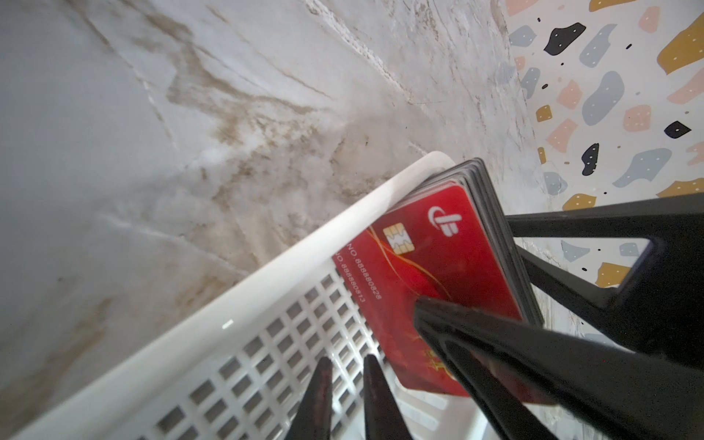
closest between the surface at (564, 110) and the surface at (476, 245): surface at (476, 245)
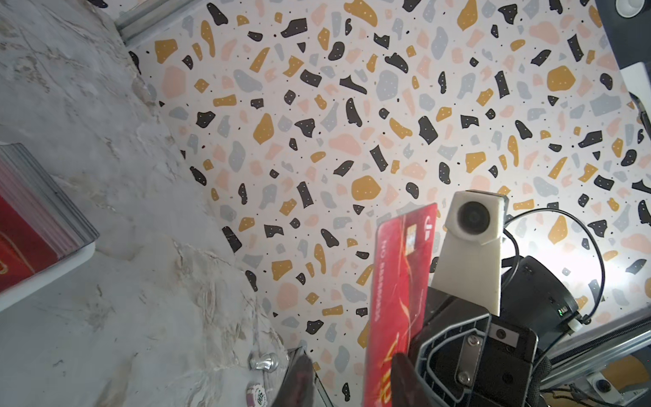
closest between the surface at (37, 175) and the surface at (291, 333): surface at (37, 175)
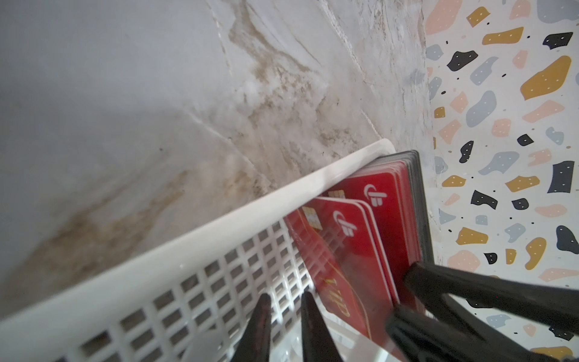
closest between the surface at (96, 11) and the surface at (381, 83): surface at (96, 11)
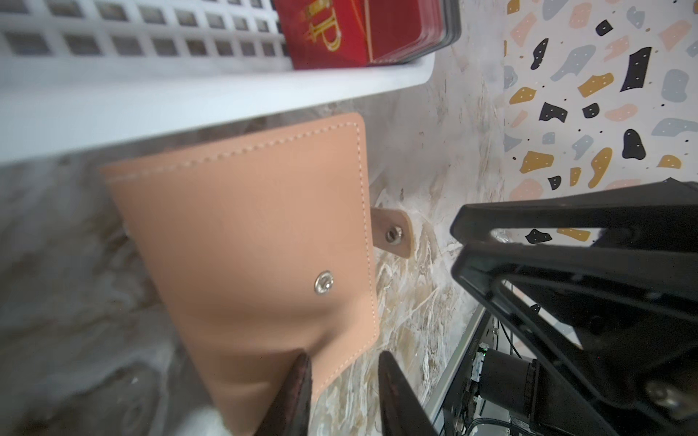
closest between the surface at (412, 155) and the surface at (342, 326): surface at (342, 326)
